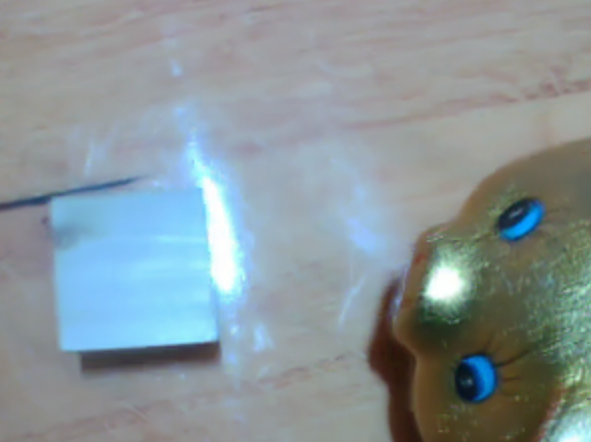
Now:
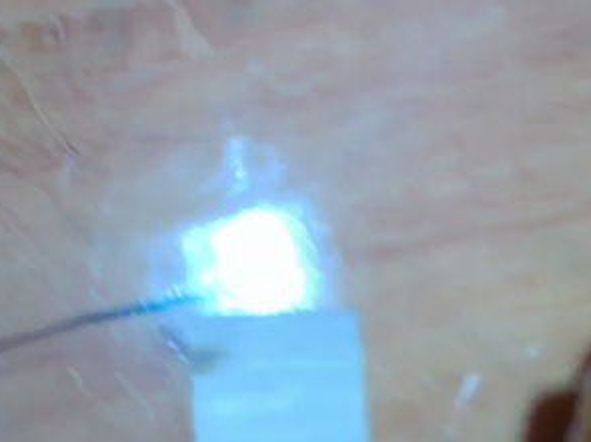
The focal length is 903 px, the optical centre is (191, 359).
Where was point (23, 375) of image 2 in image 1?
out of view
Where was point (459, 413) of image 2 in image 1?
[319, 297]
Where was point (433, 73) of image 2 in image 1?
out of view
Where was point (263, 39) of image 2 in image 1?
out of view
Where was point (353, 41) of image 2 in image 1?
out of view
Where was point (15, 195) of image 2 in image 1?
out of view
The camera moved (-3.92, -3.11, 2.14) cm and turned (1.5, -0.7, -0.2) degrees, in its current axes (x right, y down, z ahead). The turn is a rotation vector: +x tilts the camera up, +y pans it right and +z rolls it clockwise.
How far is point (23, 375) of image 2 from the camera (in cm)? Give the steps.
In image 1: out of view, so can't triangulate
Depth by eye ≈ 30.3 cm
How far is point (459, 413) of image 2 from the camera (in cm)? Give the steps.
In image 1: (319, 297)
Lens distortion: small
Corrected for the turn = (319, 297) rotated by (-1.5, 0.7, 0.2) degrees = (330, 321)
Disparity in x = 330 - 459 = -129 px
Pixels from centre = 330 - 191 = 139 px
Depth = (focal length × move right - pixels from centre × move ahead) / disparity = (903 × (-3.92) - 139 × 2.14) / (-129) = (-3539.76 - 297.46) / (-129) = -3837.22 / (-129) = 29.7 cm
